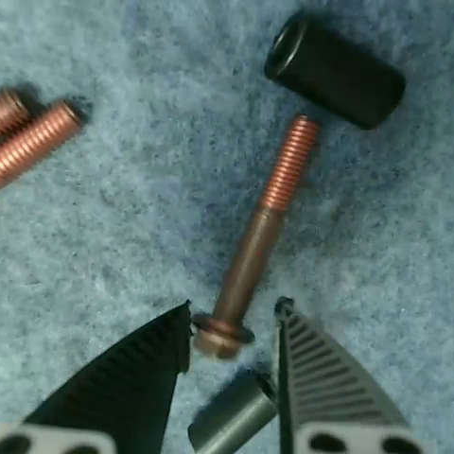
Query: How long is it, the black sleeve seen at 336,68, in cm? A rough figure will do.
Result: Looks like 4 cm.
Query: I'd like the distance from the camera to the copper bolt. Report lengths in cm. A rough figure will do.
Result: Depth: 13 cm.
